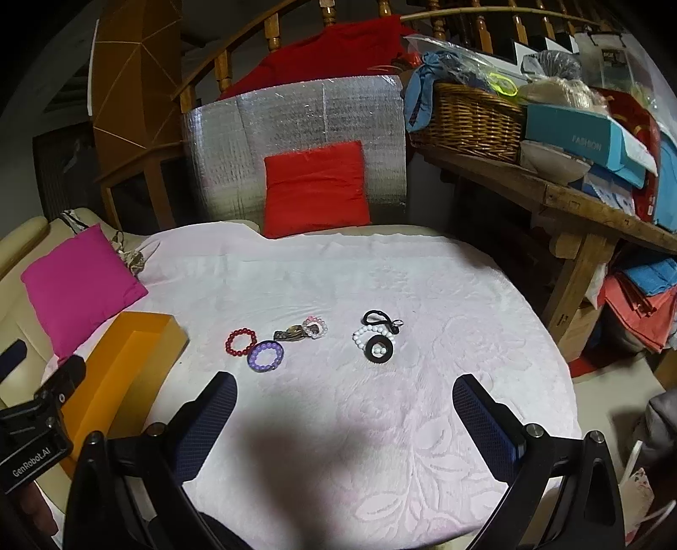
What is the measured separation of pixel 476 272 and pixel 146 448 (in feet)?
2.08

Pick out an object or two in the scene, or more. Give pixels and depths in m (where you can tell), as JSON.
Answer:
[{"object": "purple bead bracelet", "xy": [265, 356]}, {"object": "pink-white bracelet", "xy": [315, 327]}, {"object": "white towel", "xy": [338, 275], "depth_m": 0.581}, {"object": "wooden bench", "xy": [571, 203]}, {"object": "red bead bracelet", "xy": [240, 340]}, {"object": "white bead bracelet", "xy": [372, 334]}]

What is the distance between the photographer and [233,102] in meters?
0.82

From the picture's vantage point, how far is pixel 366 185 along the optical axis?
1.08 meters

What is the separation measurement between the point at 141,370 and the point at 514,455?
455mm

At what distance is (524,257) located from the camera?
740mm

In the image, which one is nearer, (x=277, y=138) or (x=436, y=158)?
(x=436, y=158)

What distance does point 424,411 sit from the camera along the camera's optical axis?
30.6cm

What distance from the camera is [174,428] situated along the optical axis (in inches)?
2.51

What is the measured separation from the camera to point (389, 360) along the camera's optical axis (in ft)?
1.25

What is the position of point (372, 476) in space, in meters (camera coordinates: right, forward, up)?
(0.034, 0.247, -0.204)

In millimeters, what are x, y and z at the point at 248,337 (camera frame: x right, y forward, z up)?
(-166, 435, -69)

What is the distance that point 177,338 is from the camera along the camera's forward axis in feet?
1.33

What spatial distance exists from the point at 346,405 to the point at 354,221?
748 mm

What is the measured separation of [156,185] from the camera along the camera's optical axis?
847 millimetres

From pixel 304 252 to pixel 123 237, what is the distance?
2.762ft

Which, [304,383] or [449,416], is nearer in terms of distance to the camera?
[449,416]

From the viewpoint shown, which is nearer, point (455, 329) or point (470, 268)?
point (455, 329)
